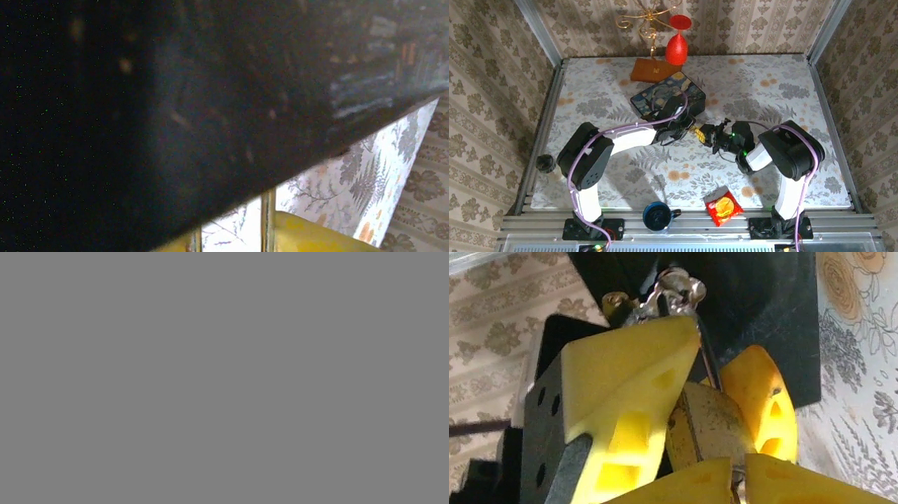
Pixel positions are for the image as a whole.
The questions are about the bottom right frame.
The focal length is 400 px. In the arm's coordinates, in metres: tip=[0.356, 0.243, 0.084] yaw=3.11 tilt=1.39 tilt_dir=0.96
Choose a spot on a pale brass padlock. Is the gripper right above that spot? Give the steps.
Pale brass padlock: at (705, 430)
Spot straight below the gripper: (738, 474)
Gap right in the image ≈ -0.011 m
Gap up in the image ≈ -0.003 m
Image right, in the arm's axes = (cos(yaw), sin(yaw)) = (cos(3.11), sin(3.11)) = (-1.000, 0.032)
Image up, in the arm's axes = (-sin(yaw), cos(yaw)) = (-0.032, -1.000)
Move = gap right × image right + gap up × image up = -0.011 × (-1.000, 0.032) + (-0.003) × (-0.032, -1.000) = (0.011, 0.003) m
Target = tip + move = (0.356, 0.243) + (0.011, 0.003) = (0.367, 0.246) m
Distance to move = √(0.011² + 0.003²) = 0.011 m
Lined up (within 0.02 m)? 0.011 < 0.02, so yes
